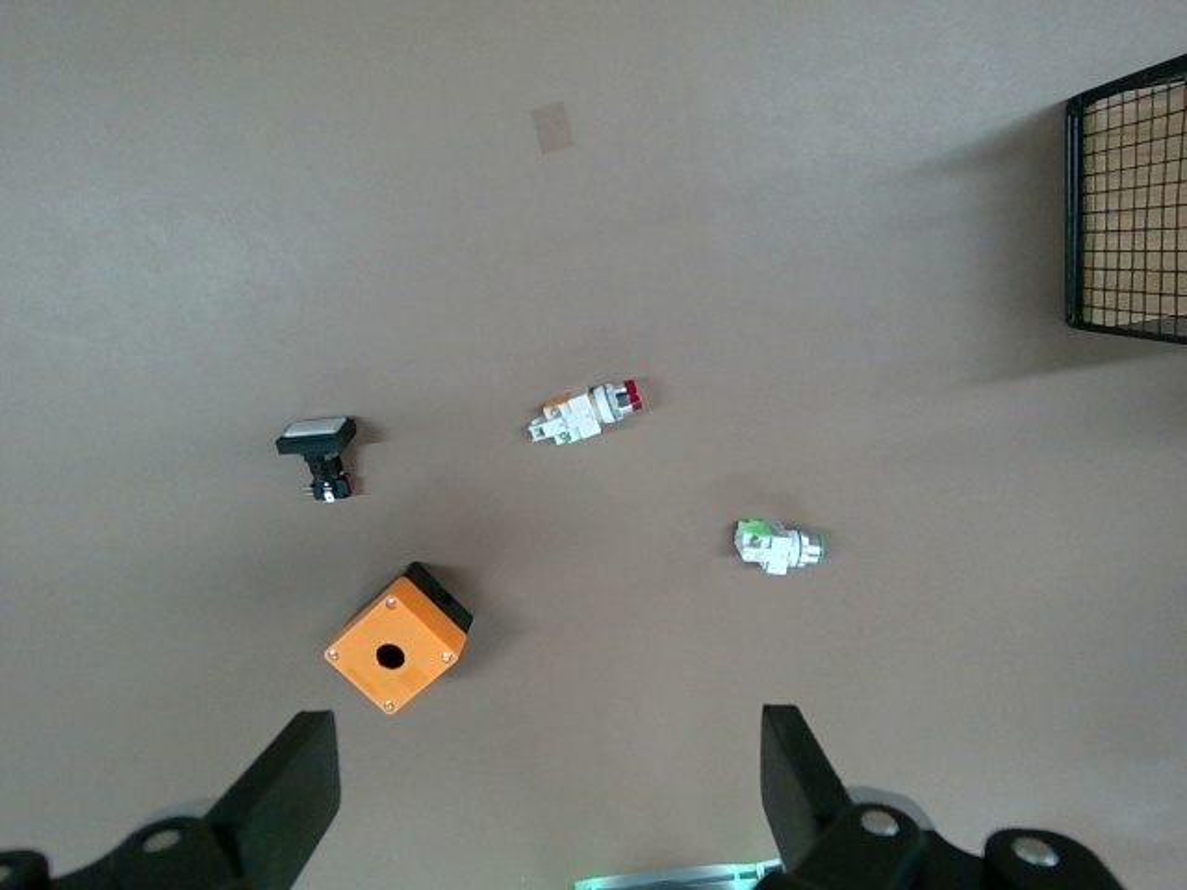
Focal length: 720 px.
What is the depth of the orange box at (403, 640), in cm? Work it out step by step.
Actual size: about 9.6 cm
Opposite edges: (357, 687), (449, 595)
Apparent size = sqrt((449 - 357)^2 + (687 - 595)^2) = 130 px
Distance = focal length * actual size / apparent size = 720 * 9.6 / 130 = 53.2 cm
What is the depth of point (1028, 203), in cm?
50.0
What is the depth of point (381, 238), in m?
0.515
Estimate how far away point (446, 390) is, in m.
0.545
